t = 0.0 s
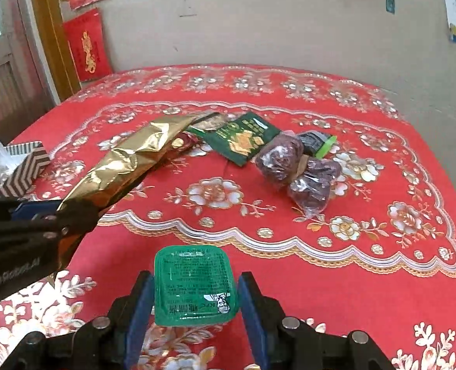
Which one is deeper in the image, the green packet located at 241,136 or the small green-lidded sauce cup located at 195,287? The green packet.
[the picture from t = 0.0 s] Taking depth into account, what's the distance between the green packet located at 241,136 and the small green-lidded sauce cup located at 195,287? Approximately 0.192 metres.
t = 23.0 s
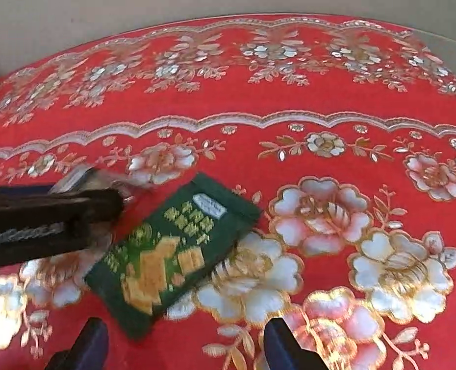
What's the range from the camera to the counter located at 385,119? Approximately 0.225 metres.
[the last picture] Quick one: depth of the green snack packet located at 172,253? Approximately 0.147 metres.
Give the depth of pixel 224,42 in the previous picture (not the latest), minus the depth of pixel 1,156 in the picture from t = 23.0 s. 0.325 metres.
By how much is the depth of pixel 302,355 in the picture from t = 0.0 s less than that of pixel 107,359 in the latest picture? 0.064 metres.
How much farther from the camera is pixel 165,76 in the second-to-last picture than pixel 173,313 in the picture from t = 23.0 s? 0.406 metres.
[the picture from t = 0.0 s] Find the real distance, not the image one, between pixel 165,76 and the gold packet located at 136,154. Approximately 0.459 metres.
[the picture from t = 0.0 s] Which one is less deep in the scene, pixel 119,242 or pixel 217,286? Pixel 217,286.
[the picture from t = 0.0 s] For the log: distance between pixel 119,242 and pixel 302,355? Approximately 0.169 metres.
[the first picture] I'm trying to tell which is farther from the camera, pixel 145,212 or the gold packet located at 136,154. Pixel 145,212.
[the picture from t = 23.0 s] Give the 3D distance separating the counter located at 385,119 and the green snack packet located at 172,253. Approximately 0.201 metres.
